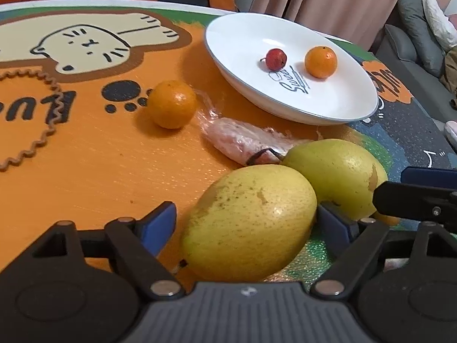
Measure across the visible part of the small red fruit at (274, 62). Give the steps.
Physical size ~ 2.8 cm
Edges: (271, 71), (280, 49)
Size in pixels = sqrt((280 - 271)**2 + (71 - 49)**2) = 24 px
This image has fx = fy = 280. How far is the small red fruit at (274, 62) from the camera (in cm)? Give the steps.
Distance = focal length * physical size / size in pixels = 280 * 2.8 / 24 = 32.7 cm
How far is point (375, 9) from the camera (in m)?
1.717
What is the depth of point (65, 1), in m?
0.338
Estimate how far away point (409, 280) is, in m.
0.055
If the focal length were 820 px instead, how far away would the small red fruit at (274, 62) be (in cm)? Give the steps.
Distance = focal length * physical size / size in pixels = 820 * 2.8 / 24 = 95.7 cm
